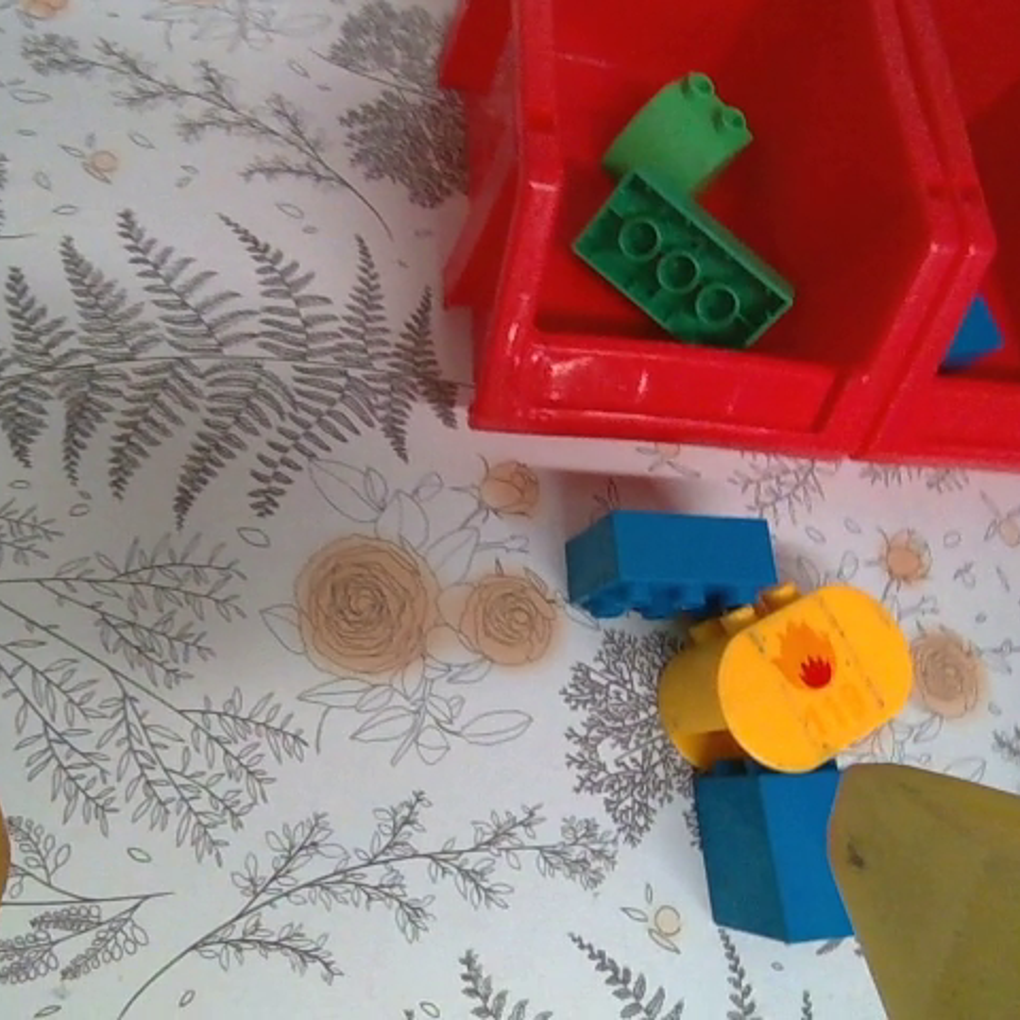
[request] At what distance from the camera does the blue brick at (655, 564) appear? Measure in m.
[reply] 0.218 m
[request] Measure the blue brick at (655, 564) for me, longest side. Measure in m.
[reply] 0.056 m
